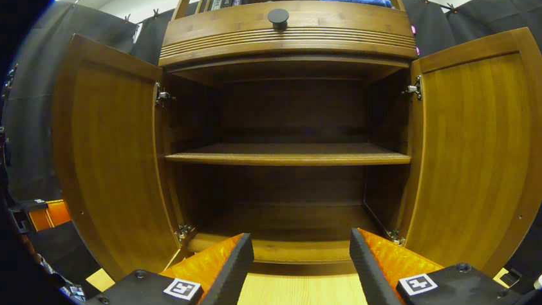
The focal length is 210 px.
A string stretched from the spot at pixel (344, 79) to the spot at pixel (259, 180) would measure 538 mm.
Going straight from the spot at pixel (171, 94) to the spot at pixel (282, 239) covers 543 mm.
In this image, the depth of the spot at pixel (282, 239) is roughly 562 mm.
